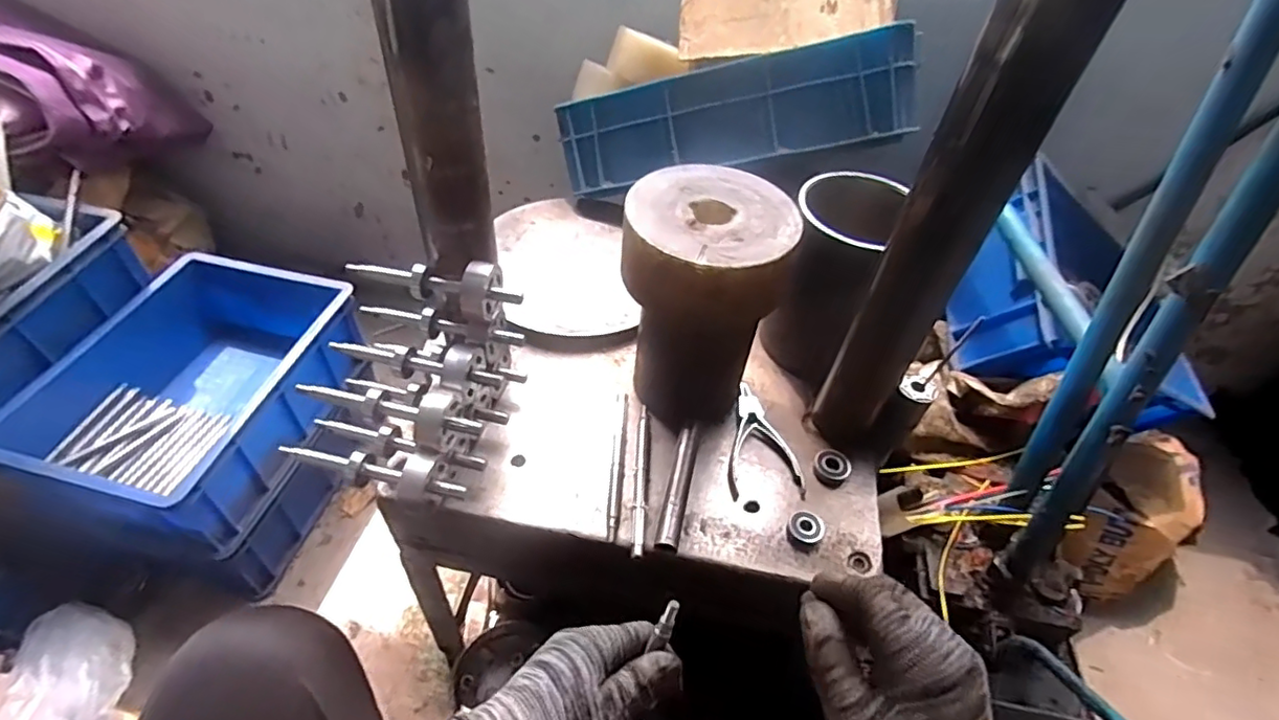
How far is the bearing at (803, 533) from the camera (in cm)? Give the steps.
Edge pixels: (806, 511), (806, 551)
Actual size ≈ 3.7 cm
Apparent size = 551 - 511 = 40 px
Focal length ≈ 620 px
Distance = focal length · actual size / apparent size = 620 · 3.7 / 40 = 57.4 cm
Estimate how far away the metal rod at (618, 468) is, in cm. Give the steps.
Edge pixels: (622, 394), (611, 542)
Actual size ≈ 14.2 cm
Apparent size = √((622 - 611)² + (542 - 394)²) = 148 px
Distance = focal length · actual size / apparent size = 620 · 14.2 / 148 = 59.5 cm
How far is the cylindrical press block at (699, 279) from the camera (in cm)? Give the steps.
Edge pixels: (711, 165), (711, 424)
Actual size ≈ 24.7 cm
Apparent size = 424 - 165 = 259 px
Distance = focal length · actual size / apparent size = 620 · 24.7 / 259 = 59.1 cm
